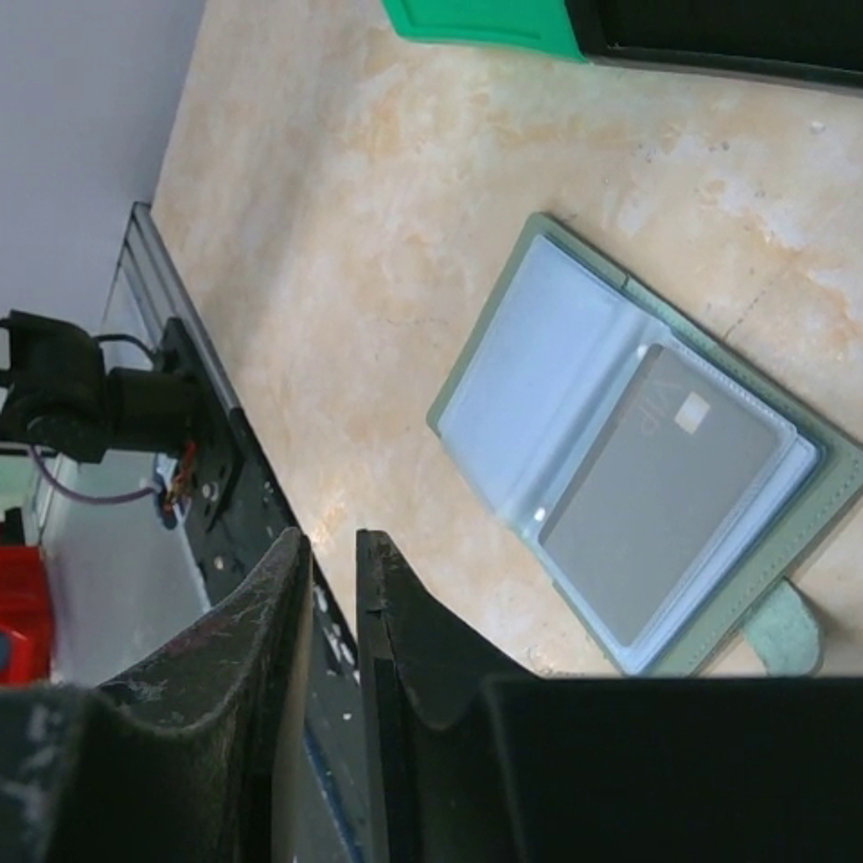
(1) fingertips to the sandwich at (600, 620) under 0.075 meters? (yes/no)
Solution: Sandwich not found
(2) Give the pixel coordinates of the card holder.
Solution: (531, 378)
